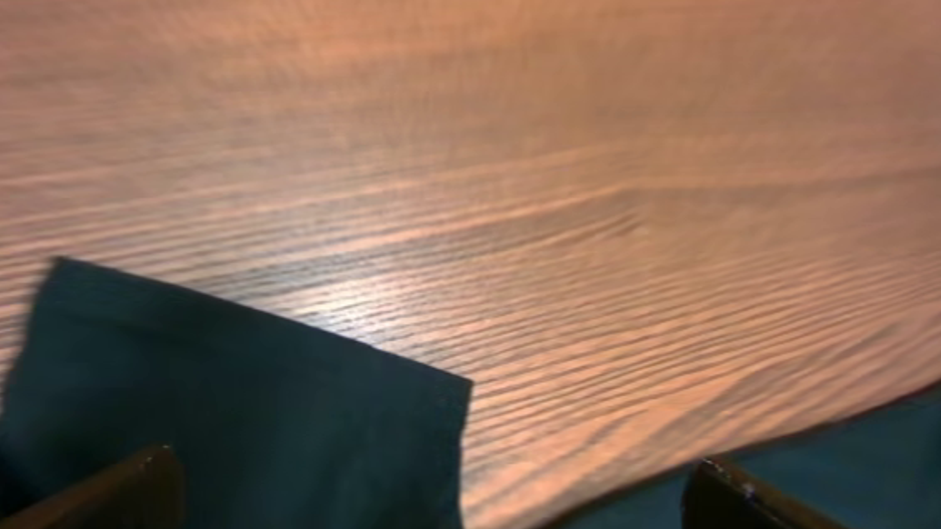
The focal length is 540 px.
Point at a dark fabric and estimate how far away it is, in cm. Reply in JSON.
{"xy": [308, 425], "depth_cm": 19.6}
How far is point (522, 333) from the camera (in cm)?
23.1
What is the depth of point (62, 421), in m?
0.172
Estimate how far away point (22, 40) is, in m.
0.192
